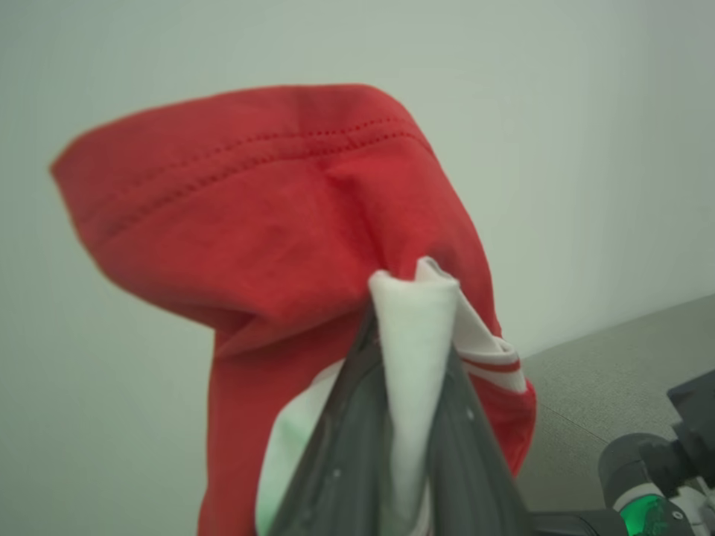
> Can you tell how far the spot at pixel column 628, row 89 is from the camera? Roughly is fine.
68 centimeters
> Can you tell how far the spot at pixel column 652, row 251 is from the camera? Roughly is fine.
80 centimeters
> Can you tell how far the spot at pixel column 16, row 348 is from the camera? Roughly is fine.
46 centimeters
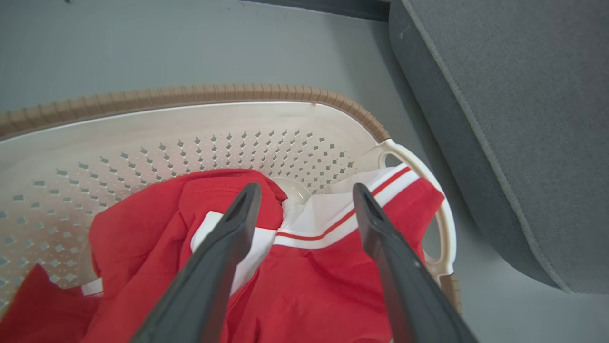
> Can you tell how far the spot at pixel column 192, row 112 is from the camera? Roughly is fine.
16 centimeters
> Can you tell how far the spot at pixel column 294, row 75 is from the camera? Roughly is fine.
36 centimeters
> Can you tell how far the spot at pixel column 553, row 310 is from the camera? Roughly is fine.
46 centimeters
